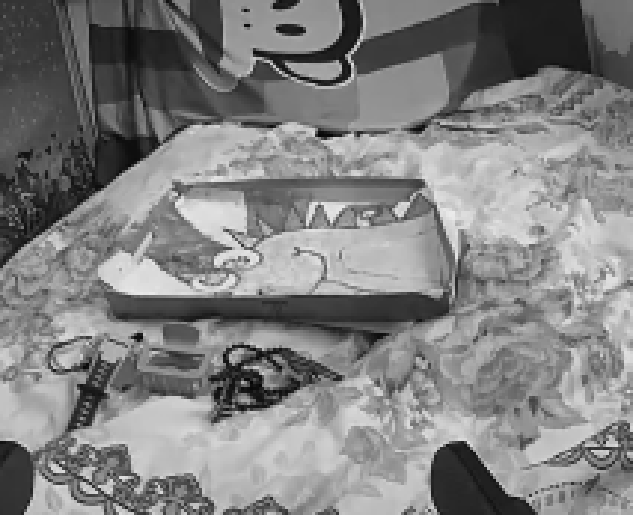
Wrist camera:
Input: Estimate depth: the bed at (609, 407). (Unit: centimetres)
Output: ~29.1 cm
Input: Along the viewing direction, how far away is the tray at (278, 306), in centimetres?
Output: ~43.3 cm
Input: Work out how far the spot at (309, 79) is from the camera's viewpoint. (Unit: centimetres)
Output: ~148.0 cm
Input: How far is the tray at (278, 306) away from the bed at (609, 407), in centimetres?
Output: ~30.0 cm
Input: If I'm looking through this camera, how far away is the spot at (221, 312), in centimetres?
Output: ~44.4 cm
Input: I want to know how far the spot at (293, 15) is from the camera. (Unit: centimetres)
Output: ~157.0 cm
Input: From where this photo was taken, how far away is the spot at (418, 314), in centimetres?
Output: ~42.4 cm
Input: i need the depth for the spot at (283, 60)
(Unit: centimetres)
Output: ~151.5 cm
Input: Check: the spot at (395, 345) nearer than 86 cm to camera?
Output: Yes
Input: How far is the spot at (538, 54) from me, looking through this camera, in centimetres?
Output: ~158.8 cm
